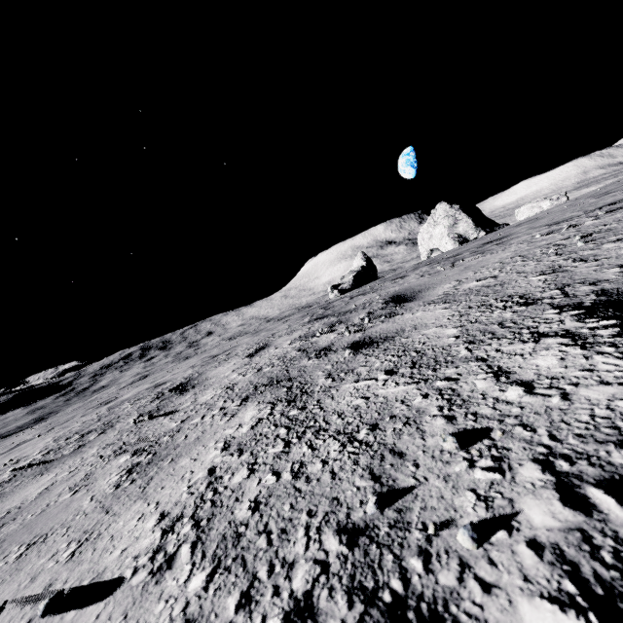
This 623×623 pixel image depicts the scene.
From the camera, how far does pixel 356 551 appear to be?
0.57m

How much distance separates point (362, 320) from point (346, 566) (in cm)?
240

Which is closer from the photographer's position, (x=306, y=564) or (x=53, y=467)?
(x=306, y=564)

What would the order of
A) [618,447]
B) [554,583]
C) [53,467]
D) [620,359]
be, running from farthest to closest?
[53,467] > [620,359] > [618,447] > [554,583]

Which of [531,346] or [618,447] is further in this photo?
[531,346]

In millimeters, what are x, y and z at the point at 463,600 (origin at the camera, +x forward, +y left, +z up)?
(425, -208, -393)

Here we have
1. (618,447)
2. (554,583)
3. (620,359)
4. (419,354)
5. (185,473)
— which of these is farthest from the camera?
(419,354)

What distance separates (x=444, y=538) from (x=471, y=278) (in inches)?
96.2

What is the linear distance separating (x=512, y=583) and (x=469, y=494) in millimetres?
168

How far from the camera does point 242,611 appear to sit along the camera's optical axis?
549 mm

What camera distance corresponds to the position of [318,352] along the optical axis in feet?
7.71

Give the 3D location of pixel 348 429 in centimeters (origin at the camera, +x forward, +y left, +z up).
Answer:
(102, -12, -39)

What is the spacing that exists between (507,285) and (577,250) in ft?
1.87

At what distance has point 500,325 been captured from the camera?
133 centimetres

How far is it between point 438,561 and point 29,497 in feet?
7.85

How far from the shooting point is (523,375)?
890 millimetres

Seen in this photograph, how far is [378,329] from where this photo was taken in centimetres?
226

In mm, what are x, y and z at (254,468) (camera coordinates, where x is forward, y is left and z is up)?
(1033, 189, -521)

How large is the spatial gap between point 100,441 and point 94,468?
32.5 inches

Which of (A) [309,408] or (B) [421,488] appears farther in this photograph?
(A) [309,408]

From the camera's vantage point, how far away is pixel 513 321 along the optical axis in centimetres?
131

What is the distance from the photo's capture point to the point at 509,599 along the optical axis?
0.40 metres

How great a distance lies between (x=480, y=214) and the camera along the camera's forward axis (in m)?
31.7
